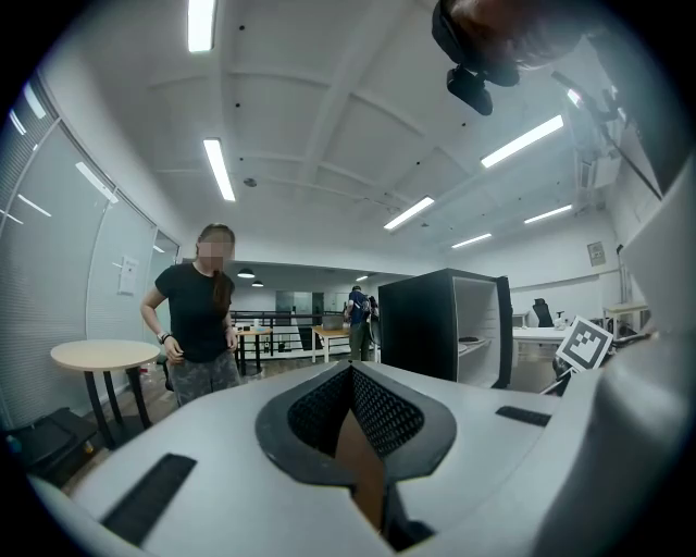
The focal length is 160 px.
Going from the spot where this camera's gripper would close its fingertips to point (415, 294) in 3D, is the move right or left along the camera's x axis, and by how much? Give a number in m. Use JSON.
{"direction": "right", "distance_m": 0.218}

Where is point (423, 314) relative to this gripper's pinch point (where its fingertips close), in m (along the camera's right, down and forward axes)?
(0.231, 0.050, 0.377)

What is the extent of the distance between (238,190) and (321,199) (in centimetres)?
192.5

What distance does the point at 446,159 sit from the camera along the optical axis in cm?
234.9

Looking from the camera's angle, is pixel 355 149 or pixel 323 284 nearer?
pixel 355 149

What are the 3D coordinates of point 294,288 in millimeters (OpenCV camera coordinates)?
(-1635, 207, 4899)

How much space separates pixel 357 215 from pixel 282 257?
2.30 metres

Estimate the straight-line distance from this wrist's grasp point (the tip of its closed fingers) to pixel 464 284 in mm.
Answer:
598

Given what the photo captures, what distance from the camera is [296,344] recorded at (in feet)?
12.80

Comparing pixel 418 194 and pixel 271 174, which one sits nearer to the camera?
pixel 271 174

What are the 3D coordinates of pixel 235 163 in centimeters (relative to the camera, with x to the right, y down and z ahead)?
(-214.1, -226.5, 238.3)

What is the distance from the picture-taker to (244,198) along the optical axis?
329.9 cm

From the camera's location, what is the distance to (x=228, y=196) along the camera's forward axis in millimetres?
2133

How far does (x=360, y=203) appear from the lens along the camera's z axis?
3.87 metres

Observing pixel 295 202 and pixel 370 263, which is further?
pixel 370 263

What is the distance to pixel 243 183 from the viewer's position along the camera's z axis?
283.0 cm

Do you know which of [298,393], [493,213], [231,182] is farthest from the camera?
[493,213]

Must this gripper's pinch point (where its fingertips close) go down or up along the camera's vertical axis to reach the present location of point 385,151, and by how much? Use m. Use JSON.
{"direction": "up", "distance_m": 2.346}

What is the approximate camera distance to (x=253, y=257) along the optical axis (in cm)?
334.6

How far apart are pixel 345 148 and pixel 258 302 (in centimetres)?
444.7

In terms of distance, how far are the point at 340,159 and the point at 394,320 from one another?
316.1cm

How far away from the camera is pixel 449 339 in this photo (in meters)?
0.40

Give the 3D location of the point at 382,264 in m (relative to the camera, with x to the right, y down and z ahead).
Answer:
(0.991, -0.493, 4.648)

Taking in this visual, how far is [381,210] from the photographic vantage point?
161.26 inches

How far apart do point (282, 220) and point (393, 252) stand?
3.21 meters

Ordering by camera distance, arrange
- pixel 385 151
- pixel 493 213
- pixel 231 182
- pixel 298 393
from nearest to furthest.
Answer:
pixel 298 393 → pixel 231 182 → pixel 385 151 → pixel 493 213

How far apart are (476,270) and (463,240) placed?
1206 millimetres
